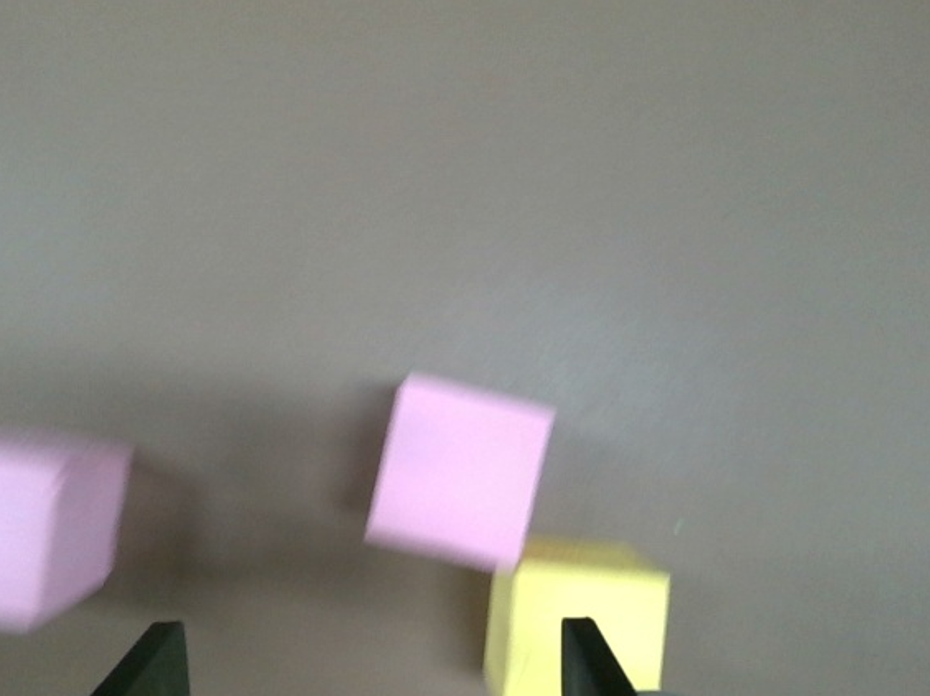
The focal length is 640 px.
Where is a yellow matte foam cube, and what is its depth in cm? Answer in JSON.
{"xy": [565, 578], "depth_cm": 24.2}
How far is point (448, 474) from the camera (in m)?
0.241
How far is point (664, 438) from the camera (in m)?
0.297
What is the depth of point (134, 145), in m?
0.298
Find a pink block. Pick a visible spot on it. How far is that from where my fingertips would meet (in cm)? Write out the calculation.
Where the fingertips would meet: pixel (374, 628), depth ~ 16.4 cm
Pink block: pixel (466, 446), depth ~ 24.1 cm
Forward = object depth - fingertip depth = 24.1 - 16.4 = 7.7 cm
Right of the fingertips ~ 3.0 cm
Down from the fingertips ~ -4.1 cm
Total distance = sqrt(forward**2 + right**2 + down**2) = sqrt(7.7**2 + 3.0**2 + (-4.1)**2) = 9.2 cm
